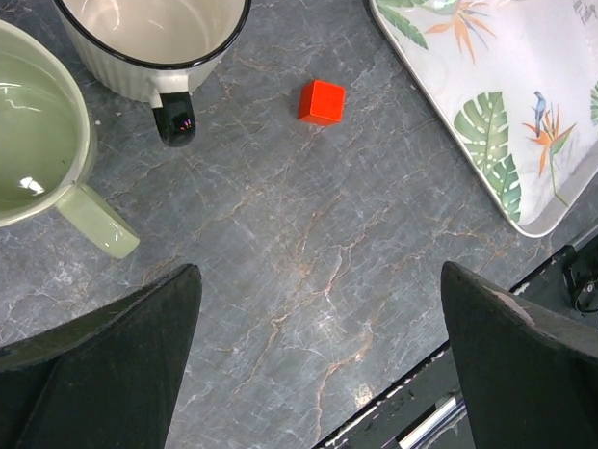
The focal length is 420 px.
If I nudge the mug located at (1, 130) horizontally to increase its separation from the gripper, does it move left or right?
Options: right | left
left
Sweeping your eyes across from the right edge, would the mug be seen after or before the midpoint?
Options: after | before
after
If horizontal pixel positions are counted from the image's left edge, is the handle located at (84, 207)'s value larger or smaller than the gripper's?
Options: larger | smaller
smaller
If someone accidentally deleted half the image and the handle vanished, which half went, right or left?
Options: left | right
left
